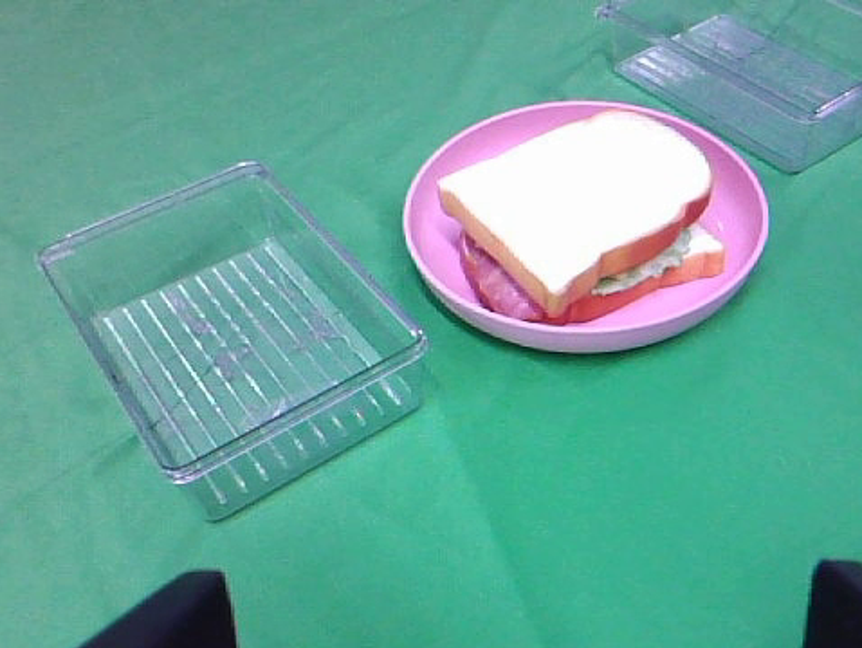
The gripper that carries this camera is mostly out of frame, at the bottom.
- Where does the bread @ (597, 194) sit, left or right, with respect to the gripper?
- Right.
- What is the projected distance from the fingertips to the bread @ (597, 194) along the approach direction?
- ~0.396 m.
